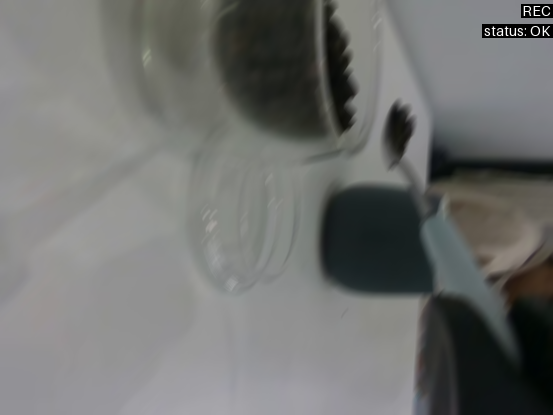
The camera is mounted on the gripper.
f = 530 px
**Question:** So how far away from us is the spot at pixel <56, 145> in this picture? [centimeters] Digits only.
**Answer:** 17.6

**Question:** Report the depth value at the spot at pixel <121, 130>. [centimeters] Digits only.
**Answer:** 20.4

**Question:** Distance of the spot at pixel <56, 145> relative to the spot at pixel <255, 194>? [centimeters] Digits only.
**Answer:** 14.7

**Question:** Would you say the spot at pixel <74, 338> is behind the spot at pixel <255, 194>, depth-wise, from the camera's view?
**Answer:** No

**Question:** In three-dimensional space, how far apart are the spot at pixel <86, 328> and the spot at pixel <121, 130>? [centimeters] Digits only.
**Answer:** 7.5

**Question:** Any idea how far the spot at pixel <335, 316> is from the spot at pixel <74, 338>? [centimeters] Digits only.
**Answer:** 31.1

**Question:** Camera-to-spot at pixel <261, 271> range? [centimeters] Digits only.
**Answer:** 32.3

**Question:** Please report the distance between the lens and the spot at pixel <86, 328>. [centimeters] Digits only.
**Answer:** 19.2

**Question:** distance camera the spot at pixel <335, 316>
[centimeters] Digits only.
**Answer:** 47.0

